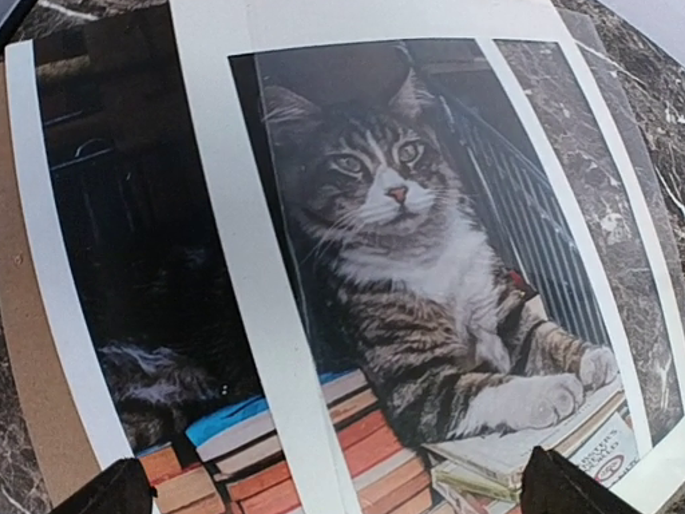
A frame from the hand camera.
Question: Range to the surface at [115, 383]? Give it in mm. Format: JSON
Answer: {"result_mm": 174}

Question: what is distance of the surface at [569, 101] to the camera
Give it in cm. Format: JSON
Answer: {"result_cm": 29.4}

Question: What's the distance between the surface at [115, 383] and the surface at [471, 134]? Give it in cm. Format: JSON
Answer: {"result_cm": 22.7}

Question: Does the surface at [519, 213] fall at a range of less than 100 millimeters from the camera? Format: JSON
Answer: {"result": false}

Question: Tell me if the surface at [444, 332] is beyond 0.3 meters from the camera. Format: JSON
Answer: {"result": false}

